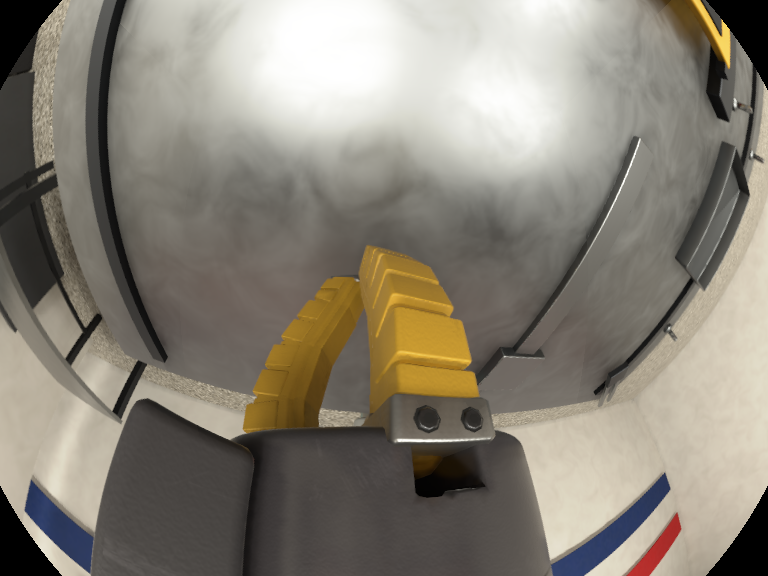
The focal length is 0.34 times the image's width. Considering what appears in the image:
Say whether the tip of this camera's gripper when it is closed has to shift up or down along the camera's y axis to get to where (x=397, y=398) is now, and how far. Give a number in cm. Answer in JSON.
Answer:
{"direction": "down", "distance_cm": 2.0}

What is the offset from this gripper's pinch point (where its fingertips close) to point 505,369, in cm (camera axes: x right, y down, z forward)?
(15.8, 10.4, 14.7)

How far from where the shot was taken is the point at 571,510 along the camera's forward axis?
1784 millimetres

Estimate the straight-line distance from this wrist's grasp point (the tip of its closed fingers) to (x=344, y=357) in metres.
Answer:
0.16

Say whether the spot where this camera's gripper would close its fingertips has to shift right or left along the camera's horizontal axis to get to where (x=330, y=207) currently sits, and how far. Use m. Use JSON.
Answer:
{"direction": "left", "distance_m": 0.030}

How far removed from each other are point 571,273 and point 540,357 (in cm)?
12.6

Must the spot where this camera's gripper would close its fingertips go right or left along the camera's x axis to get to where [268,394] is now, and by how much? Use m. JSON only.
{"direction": "left", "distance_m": 0.036}

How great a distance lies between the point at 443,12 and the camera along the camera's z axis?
0.09 m

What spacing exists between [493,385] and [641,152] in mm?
323

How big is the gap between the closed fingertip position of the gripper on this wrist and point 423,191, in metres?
0.08

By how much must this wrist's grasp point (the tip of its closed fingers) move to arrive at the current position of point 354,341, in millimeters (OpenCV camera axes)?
(-23, 57, 121)

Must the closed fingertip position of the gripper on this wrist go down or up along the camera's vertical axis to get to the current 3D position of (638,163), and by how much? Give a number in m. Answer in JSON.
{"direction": "up", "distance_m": 0.110}

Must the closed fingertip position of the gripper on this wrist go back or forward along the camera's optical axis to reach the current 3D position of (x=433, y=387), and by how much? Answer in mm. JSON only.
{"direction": "back", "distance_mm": 98}

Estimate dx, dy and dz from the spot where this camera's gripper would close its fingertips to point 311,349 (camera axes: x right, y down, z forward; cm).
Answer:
(-2.2, 2.8, -3.9)

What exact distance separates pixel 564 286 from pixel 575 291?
0.80 inches

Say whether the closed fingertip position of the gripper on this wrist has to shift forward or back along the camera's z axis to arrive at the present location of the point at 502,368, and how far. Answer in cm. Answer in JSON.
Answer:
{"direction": "forward", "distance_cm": 14.4}

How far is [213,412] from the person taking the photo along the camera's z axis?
205.6 cm

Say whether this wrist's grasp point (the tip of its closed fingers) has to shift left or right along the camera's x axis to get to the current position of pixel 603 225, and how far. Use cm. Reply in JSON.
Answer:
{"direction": "right", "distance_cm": 21.1}

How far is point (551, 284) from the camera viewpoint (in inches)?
8.99

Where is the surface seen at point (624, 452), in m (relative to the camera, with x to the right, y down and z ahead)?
(4.205, 2.876, 2.470)
